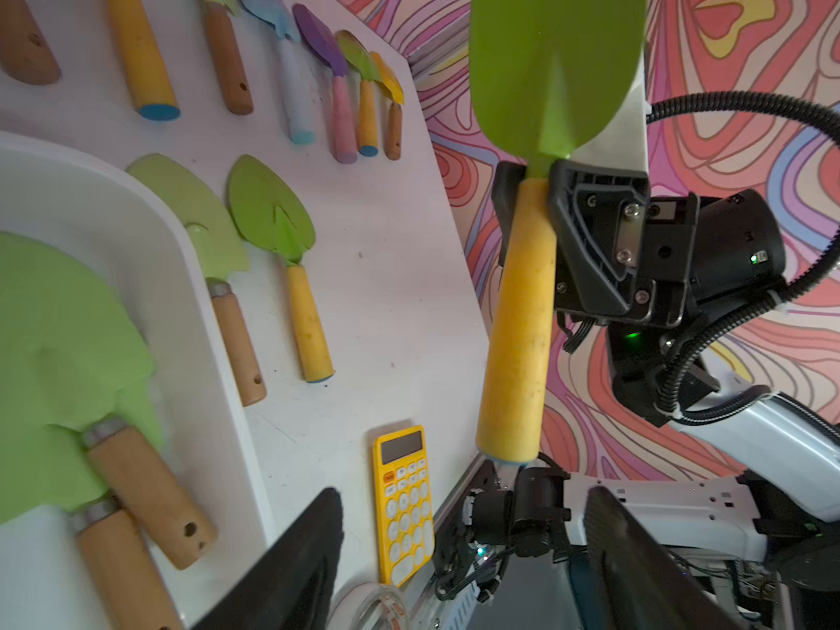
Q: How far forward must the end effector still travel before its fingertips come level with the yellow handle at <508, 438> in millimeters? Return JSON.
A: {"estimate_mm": 32}
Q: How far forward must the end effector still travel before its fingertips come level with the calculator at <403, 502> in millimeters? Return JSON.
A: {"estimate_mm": 184}
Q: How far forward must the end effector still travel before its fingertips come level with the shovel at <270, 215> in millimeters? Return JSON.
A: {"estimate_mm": 253}
